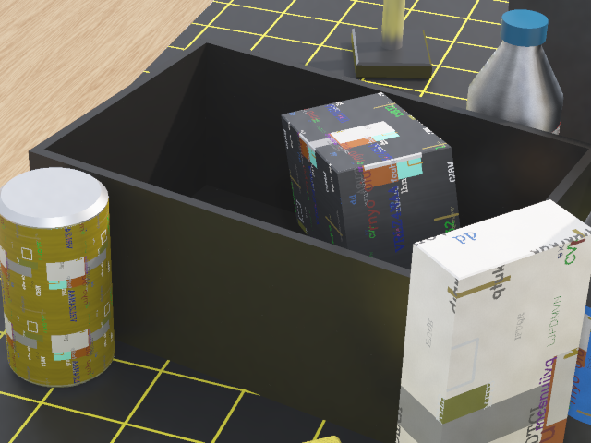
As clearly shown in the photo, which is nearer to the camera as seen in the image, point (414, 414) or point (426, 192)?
point (414, 414)

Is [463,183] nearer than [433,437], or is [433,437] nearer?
[433,437]

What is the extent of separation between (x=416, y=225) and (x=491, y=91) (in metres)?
0.144

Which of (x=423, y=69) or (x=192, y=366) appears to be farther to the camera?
(x=423, y=69)

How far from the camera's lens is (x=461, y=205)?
1005 millimetres

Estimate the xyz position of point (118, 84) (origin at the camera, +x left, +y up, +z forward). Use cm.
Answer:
(37.5, 29.1, 314.1)

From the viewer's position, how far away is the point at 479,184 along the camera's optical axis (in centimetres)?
98.9

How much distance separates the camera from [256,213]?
3.543 ft

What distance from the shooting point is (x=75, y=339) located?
88.4cm

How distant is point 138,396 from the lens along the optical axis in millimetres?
900

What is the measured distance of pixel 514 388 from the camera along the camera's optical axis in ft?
2.537

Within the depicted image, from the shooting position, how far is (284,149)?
3.478ft

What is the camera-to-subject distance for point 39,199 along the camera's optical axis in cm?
85.7

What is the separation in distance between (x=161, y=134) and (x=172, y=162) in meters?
0.032

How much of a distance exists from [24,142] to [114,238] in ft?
6.745

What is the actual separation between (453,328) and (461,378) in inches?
1.40

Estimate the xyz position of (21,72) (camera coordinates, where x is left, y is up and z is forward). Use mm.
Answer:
(588, 320, 3175)
